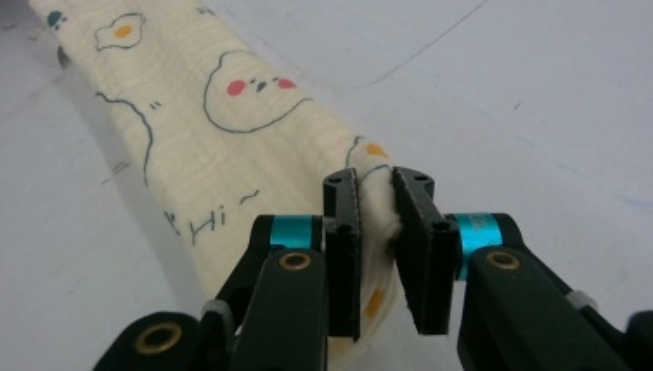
Question: Find the depth of the point at (85, 143). Answer in mm. Answer in a sentence.
Answer: It's roughly 198 millimeters from the lens.

Question: Which is the far one, the point at (264, 217) or the point at (491, 193)? Answer in a sentence.
Answer: The point at (491, 193) is further.

Question: What is the depth value of the point at (80, 52) in mm? Tell me briefly.
Answer: Roughly 215 millimeters from the viewpoint.

Question: Quick one: depth of the point at (106, 276) in mm? Answer in a sentence.
Answer: I'd estimate 156 millimeters.

Question: Which lies at a shorter distance from the camera: the point at (517, 260) or the point at (478, 153)? Tell me briefly.
Answer: The point at (517, 260), I think.

